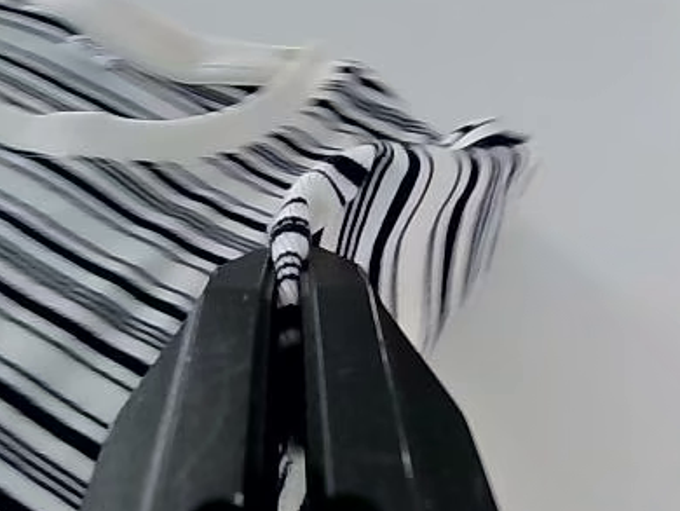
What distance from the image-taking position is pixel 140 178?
0.506ft

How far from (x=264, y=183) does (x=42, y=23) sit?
0.111m

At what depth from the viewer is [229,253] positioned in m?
0.149

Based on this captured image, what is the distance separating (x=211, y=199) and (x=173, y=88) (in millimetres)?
56

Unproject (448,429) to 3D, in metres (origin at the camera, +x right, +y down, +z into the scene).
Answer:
(0.012, 0.020, 0.063)

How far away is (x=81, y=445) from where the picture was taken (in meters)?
0.121

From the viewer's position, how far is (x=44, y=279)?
0.440 feet

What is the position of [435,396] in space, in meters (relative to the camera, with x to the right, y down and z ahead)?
(0.011, 0.017, 0.065)

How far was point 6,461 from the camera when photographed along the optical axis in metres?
0.114

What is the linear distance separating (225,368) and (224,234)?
92 mm

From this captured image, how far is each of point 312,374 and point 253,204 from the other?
0.334ft

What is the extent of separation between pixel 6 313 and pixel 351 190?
3.75 inches

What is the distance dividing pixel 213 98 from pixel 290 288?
12.8 cm

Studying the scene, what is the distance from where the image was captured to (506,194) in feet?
0.483

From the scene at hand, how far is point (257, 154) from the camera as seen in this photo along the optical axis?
0.558 ft

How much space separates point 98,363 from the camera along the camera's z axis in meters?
0.127

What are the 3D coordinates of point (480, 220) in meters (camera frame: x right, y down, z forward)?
(0.037, -0.009, 0.144)

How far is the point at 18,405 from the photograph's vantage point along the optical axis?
0.399ft
